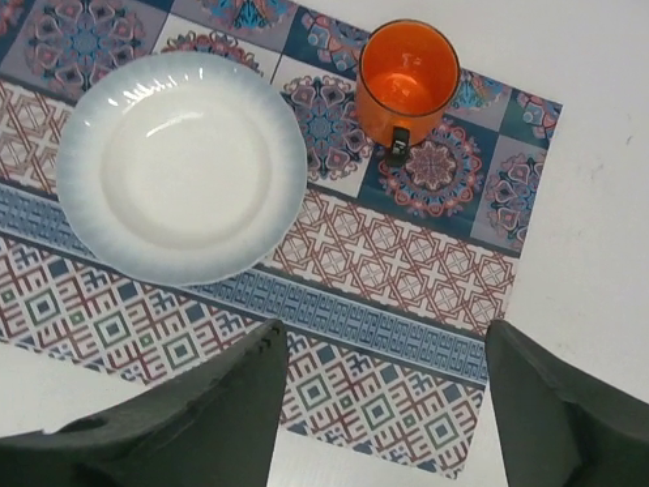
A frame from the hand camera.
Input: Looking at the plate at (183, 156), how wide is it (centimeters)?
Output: 20.7 cm
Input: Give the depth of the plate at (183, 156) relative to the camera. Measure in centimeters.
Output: 46.5 cm
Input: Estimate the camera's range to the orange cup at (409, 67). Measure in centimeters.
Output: 49.3 cm
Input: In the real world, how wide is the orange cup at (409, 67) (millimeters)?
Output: 105 mm
